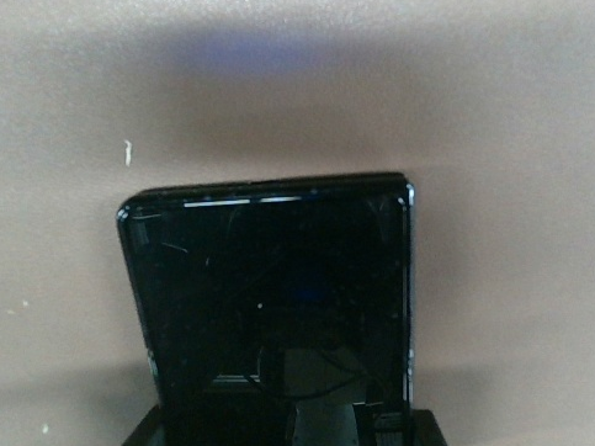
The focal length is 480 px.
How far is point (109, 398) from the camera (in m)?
0.14
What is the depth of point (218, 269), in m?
0.12
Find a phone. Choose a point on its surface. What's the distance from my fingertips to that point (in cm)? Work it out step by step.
Where the fingertips would meet: at (296, 426), depth ≈ 16.4 cm
Phone: at (271, 285), depth ≈ 11.8 cm
Ahead = object depth − fingertip depth = 11.8 − 16.4 = -4.6 cm
Right of the fingertips ≈ -0.3 cm
Down from the fingertips ≈ -5.2 cm
Distance = √(ahead² + right² + down²) = √((-4.6)² + (-0.3)² + (-5.2)²) = 6.9 cm
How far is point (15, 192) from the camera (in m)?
0.12
